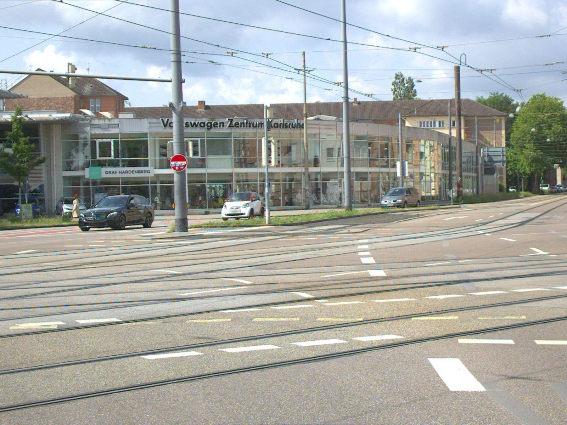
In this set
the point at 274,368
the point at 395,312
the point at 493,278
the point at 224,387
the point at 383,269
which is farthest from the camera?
the point at 383,269

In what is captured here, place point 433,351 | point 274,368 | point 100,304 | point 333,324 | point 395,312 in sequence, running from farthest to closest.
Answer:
point 100,304
point 395,312
point 333,324
point 433,351
point 274,368

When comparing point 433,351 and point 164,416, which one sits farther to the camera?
point 433,351

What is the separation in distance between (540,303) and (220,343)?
15.8 feet

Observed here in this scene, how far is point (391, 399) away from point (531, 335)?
3.53m

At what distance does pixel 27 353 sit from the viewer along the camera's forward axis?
10.9 metres

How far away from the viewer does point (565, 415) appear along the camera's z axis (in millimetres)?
7699

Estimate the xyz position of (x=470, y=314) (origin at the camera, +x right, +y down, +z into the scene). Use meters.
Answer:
(2.07, 1.12, 13.43)

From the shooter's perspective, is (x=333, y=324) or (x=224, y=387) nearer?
(x=224, y=387)

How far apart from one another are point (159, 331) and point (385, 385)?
154 inches

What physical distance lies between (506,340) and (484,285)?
5864mm

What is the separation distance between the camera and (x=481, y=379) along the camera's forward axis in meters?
9.06

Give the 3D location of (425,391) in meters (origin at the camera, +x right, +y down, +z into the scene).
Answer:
(1.00, 1.25, 8.53)

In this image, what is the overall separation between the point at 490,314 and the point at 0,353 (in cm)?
542

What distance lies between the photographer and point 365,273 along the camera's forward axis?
20.2 metres

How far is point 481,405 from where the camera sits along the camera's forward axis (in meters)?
8.08

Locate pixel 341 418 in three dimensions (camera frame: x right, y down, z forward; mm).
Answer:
(369, 1292, 7672)

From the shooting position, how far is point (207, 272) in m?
21.5

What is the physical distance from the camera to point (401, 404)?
8118mm

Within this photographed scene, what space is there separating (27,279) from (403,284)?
6.66 m

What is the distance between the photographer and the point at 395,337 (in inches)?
451

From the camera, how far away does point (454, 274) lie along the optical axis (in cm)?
1962

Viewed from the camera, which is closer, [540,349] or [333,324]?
[540,349]
